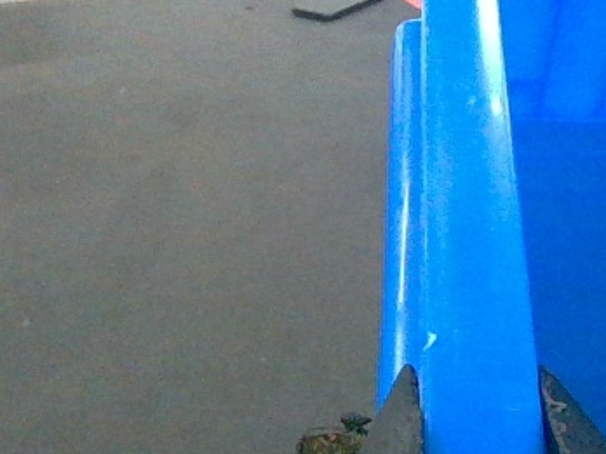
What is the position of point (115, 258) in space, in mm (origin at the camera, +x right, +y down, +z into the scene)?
(-158, 27, 641)

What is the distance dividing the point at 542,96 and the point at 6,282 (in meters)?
0.488

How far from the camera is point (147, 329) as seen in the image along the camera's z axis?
552 mm

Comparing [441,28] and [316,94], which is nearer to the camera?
[441,28]

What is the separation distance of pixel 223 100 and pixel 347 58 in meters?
0.210

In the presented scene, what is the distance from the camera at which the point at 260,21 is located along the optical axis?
1.171 metres

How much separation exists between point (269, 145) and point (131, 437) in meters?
0.426

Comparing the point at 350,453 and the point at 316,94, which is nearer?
the point at 350,453

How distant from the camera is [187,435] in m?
0.456

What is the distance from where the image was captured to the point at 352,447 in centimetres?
9.4

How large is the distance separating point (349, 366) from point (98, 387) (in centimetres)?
16.9

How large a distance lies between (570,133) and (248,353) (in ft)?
0.976

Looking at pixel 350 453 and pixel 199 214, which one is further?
pixel 199 214

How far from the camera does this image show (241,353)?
0.516 meters

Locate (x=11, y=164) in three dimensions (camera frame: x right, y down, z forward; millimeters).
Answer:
(-307, -67, 812)

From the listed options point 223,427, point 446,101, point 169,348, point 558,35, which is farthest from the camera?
point 169,348

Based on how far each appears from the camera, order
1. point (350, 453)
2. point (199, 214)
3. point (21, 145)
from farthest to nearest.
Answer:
point (21, 145) → point (199, 214) → point (350, 453)

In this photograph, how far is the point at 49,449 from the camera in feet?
1.508

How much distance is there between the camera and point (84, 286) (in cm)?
61.0

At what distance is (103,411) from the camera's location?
481mm

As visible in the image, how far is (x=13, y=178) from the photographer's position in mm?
788

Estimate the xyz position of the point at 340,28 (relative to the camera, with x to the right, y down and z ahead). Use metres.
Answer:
(0.061, -0.315, 1.123)

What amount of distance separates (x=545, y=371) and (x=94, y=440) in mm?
418
